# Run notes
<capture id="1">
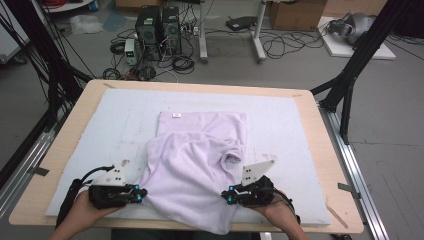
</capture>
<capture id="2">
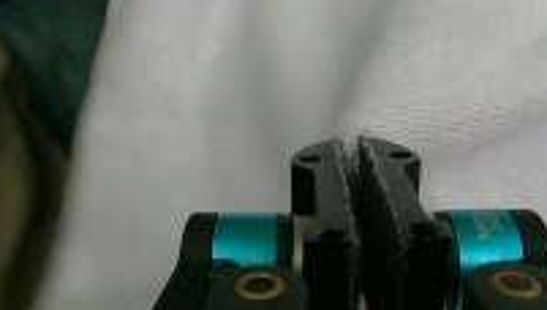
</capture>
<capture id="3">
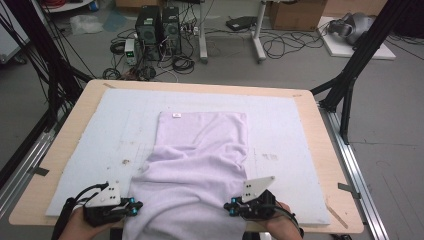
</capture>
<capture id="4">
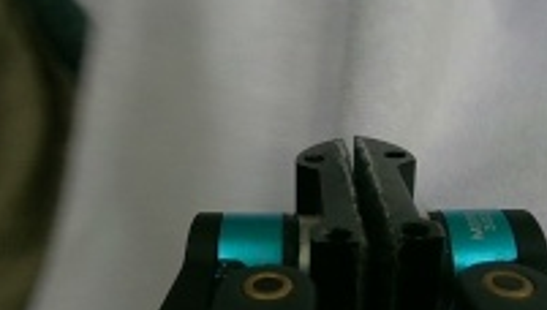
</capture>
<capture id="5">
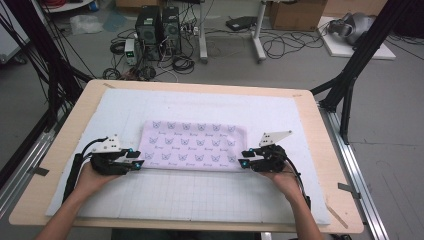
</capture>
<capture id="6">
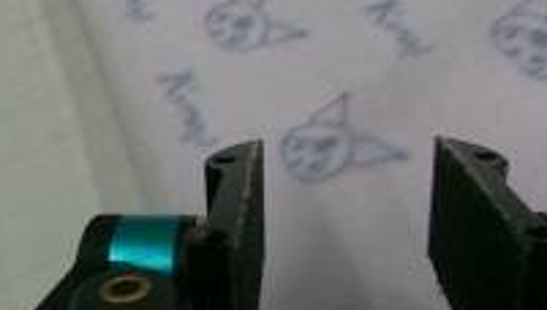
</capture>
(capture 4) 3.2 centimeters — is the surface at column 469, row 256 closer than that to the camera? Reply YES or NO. NO
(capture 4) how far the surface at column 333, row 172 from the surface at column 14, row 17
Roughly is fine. Roughly 23 centimeters.
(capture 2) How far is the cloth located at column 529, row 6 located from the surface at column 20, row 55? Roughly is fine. Just about 28 centimeters.
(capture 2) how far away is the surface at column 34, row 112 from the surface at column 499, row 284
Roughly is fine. About 29 centimeters.
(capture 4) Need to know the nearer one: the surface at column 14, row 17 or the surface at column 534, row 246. The surface at column 534, row 246 is the nearer one.
